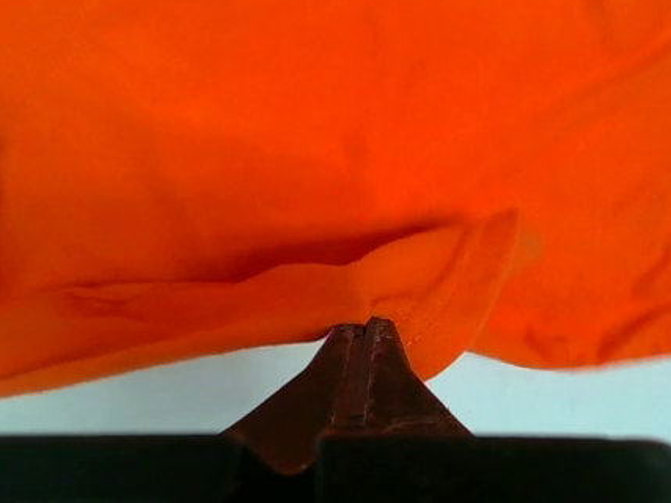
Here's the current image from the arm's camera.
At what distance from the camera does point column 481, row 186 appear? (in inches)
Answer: It's about 12.6 in away.
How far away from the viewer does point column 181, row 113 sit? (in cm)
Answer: Looks like 27.4 cm.
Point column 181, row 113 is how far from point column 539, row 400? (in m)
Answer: Straight line: 0.260 m.
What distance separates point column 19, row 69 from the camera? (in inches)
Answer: I'd estimate 10.0 in.
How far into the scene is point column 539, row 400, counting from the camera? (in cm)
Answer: Roughly 36.6 cm.
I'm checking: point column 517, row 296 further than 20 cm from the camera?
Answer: yep
